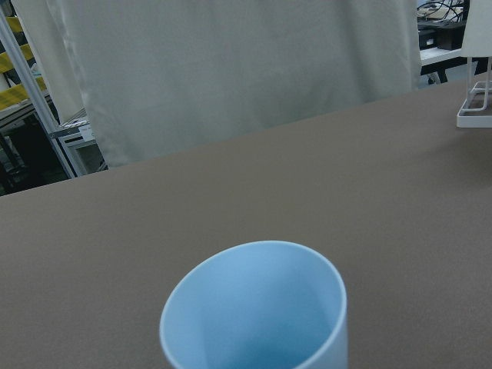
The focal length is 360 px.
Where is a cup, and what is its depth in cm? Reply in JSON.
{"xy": [264, 304], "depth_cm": 18.4}
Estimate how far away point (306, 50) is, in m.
1.06
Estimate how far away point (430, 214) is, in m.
0.29
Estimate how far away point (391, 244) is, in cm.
27.2
